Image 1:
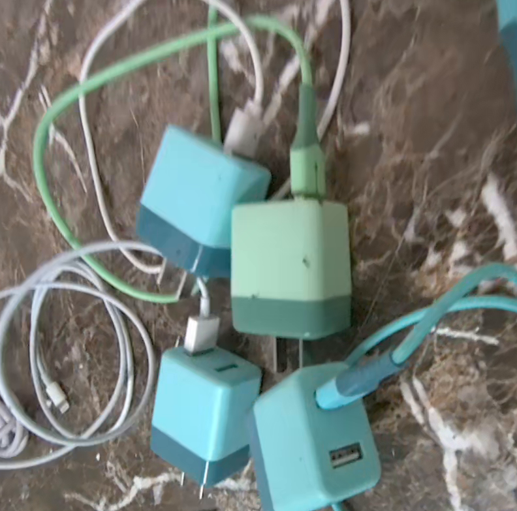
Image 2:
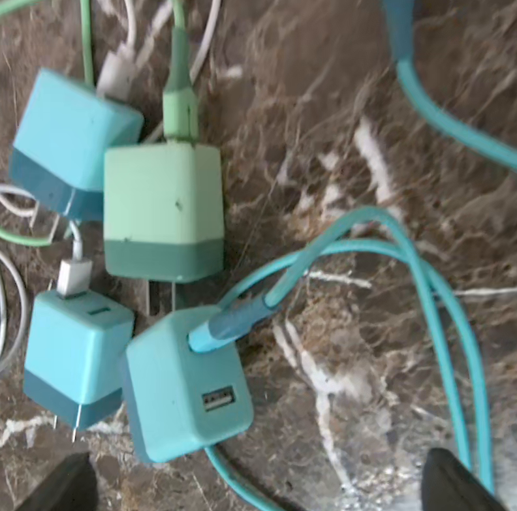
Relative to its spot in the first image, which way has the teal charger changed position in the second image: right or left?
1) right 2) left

2

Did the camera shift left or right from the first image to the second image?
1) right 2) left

1

